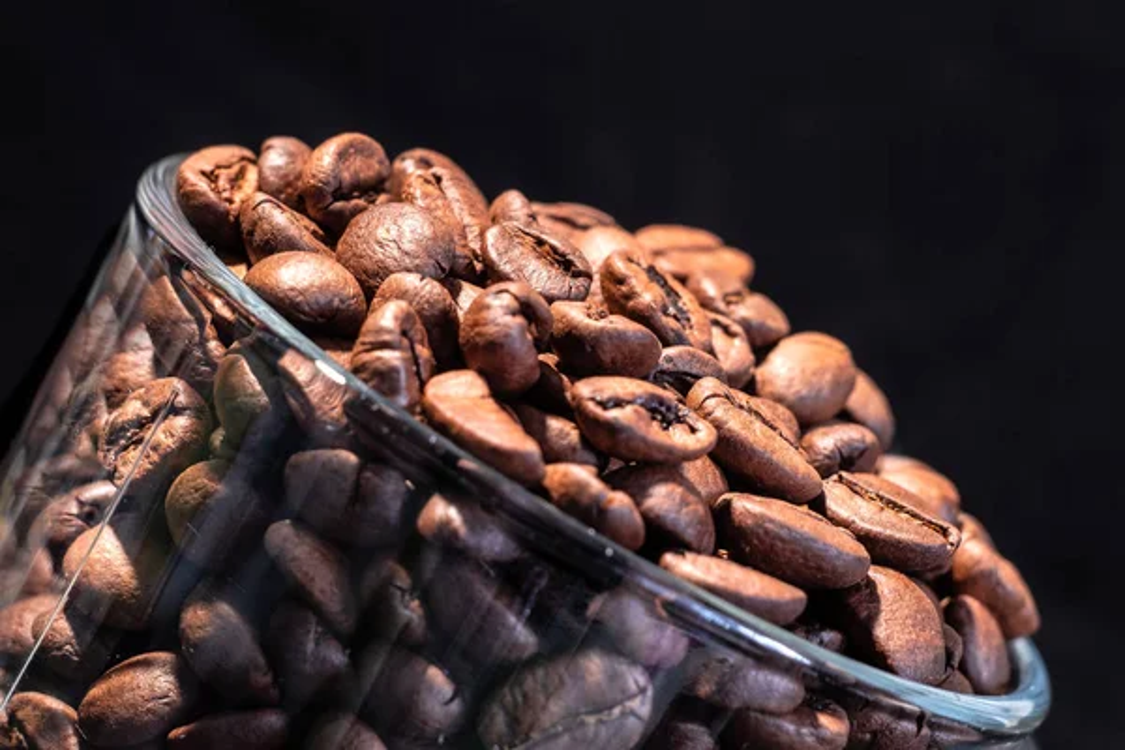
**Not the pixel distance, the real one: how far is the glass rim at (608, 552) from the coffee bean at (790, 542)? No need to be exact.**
17 millimeters

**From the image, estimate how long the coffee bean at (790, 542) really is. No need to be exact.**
11 millimeters

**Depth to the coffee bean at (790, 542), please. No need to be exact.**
130 millimeters

